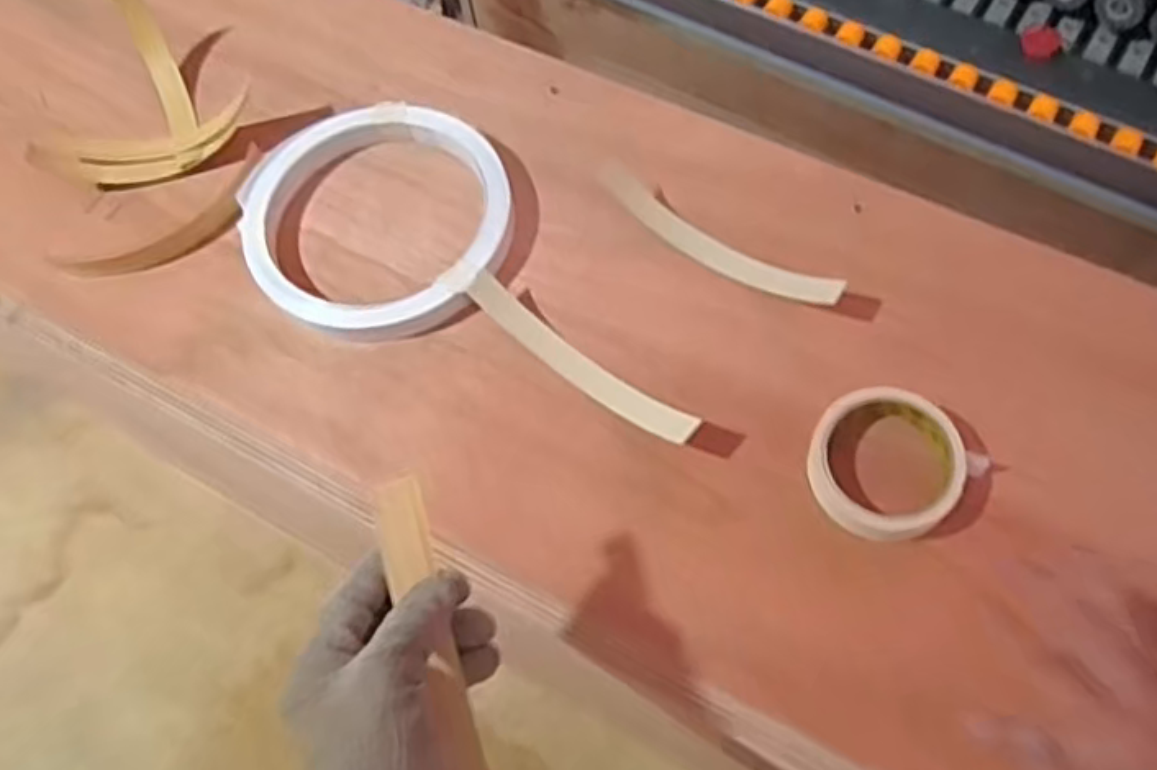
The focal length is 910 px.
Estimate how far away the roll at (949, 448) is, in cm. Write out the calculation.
Edge pixels: (804, 464), (990, 464)
True size ≈ 11.8 cm
Size in pixels = 990 − 804 = 186 px
Depth = focal length × true size ÷ size in pixels = 910 × 11.8 ÷ 186 = 57.7 cm
